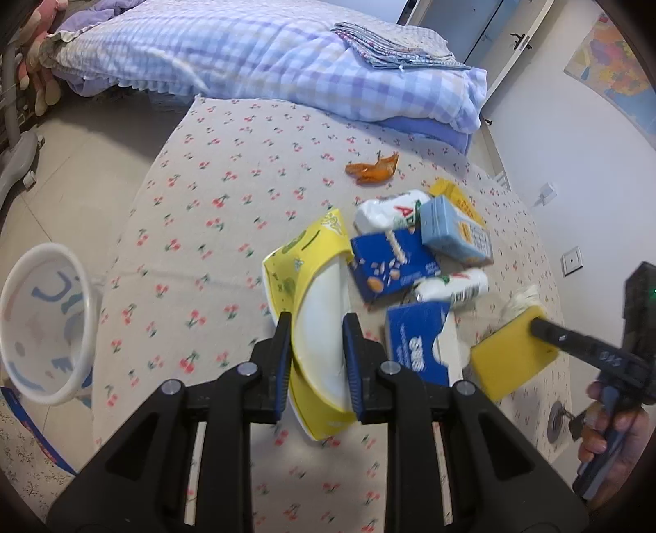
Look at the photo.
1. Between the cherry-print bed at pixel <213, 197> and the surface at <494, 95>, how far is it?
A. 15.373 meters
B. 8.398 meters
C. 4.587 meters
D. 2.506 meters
D
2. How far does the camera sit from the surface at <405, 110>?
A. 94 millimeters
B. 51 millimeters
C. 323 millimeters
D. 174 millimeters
C
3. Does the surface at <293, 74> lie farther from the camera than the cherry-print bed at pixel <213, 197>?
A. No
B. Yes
B
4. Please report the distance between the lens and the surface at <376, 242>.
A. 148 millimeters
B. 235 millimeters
B
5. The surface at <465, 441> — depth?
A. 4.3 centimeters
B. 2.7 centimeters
A
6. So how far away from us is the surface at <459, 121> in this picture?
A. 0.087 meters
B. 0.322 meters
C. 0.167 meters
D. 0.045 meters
B
